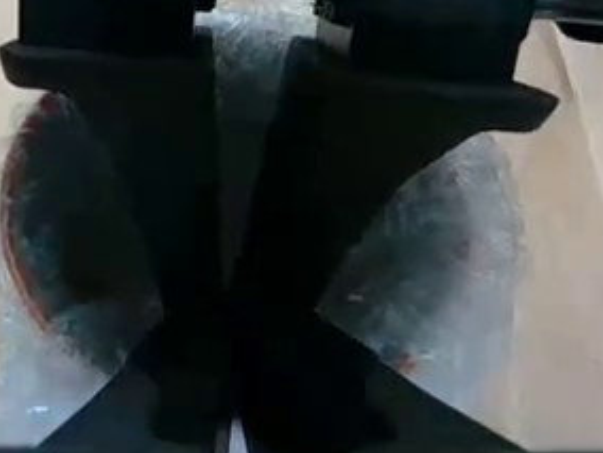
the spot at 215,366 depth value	75 millimeters.
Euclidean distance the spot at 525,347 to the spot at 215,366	191 millimeters.
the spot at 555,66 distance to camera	336 millimeters.
